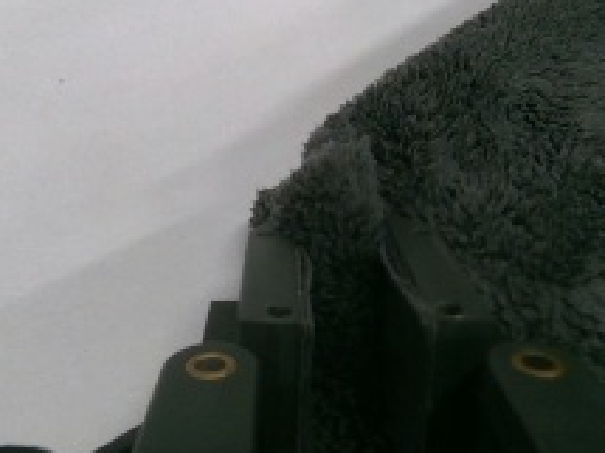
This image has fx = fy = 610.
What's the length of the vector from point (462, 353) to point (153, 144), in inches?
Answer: Approx. 3.1 in
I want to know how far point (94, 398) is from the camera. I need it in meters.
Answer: Approx. 0.101 m
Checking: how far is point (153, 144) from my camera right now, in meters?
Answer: Approx. 0.124 m
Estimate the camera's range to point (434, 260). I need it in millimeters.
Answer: Approx. 84 mm
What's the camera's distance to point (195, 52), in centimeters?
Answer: Approx. 13.7 cm
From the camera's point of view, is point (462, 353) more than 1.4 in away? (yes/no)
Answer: Yes
